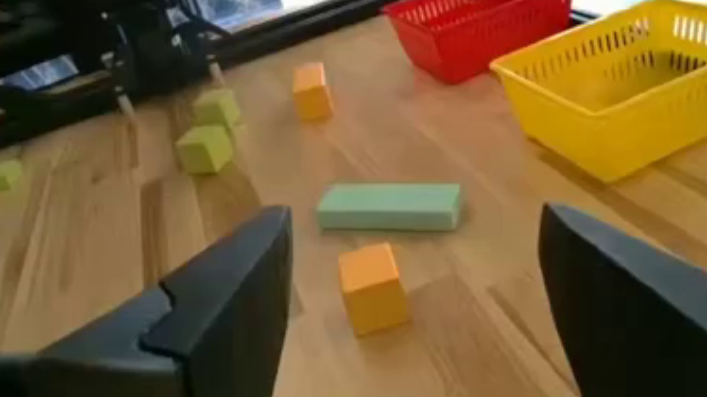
The lateral move that lines the hand up with the orange cube at (312, 97) is 2.3 in to the left.
The orange cube at (312, 97) lies ahead of the gripper tips, along the gripper axis, by 16.3 in.
